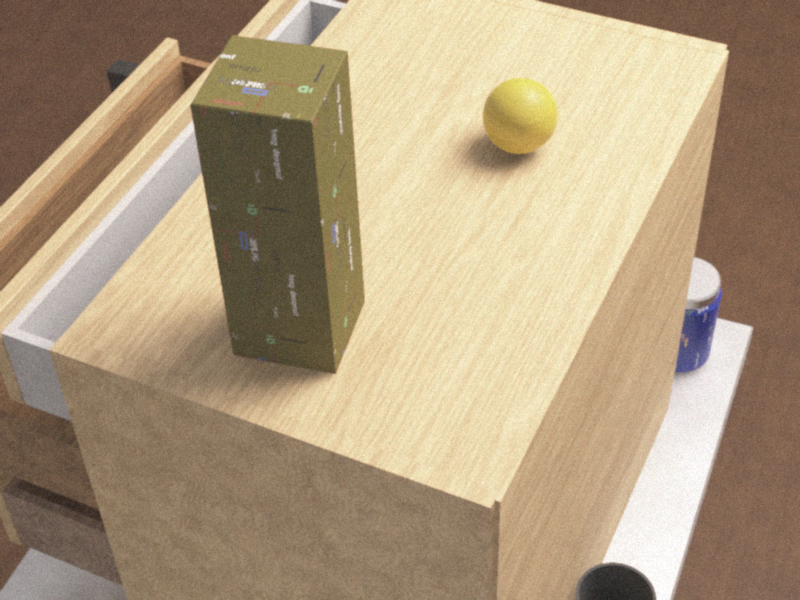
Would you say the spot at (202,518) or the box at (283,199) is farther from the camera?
spot at (202,518)
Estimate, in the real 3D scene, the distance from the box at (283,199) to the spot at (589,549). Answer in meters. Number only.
0.563
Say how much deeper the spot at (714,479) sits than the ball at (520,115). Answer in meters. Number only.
1.296
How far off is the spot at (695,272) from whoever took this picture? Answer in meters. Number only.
1.450
